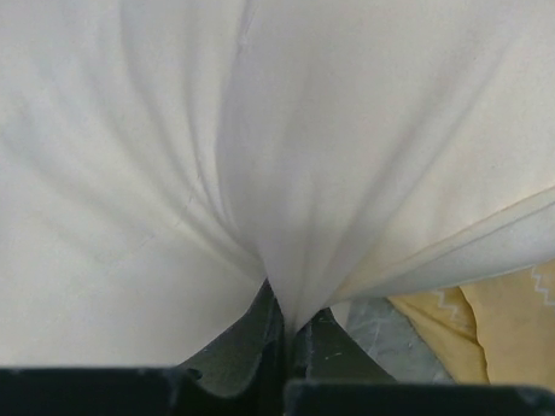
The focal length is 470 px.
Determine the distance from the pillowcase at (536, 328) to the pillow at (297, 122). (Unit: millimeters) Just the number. 404
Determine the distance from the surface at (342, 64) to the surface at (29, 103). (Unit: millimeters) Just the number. 189
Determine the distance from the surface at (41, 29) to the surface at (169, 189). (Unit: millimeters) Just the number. 108
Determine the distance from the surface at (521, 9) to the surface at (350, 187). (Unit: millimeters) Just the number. 63
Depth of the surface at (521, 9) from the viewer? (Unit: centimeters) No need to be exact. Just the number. 12
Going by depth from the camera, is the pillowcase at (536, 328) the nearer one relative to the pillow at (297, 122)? No.
